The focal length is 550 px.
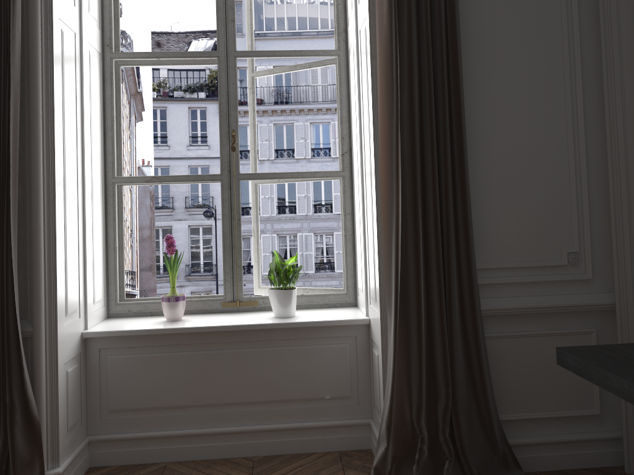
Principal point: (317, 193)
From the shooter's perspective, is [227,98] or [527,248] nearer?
[527,248]

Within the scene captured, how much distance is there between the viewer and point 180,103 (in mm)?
6042

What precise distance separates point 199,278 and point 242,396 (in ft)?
10.7

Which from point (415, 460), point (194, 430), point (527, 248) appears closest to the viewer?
point (415, 460)

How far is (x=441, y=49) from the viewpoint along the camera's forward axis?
252 cm

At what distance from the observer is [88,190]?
2.90 meters

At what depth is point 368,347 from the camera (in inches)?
115

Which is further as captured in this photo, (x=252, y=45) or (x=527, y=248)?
(x=252, y=45)

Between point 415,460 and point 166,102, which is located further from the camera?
point 166,102

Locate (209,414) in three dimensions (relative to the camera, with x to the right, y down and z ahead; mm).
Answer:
(-560, 1157, 2855)

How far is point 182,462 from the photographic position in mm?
2807

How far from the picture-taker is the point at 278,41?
244 inches

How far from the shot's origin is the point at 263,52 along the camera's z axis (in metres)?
3.27

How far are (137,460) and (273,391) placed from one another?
77cm

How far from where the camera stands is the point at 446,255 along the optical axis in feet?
8.08

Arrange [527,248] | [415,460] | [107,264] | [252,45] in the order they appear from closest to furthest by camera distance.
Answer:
1. [415,460]
2. [527,248]
3. [107,264]
4. [252,45]

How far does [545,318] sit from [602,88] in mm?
1175

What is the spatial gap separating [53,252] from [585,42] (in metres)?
2.74

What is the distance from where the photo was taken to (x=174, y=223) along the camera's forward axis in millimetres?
5967

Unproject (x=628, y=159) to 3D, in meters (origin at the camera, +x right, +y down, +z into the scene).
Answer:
(1.44, -0.15, 2.53)

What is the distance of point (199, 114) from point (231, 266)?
325cm

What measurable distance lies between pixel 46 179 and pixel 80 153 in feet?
1.26

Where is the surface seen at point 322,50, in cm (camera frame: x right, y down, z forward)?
(4, -86, 329)
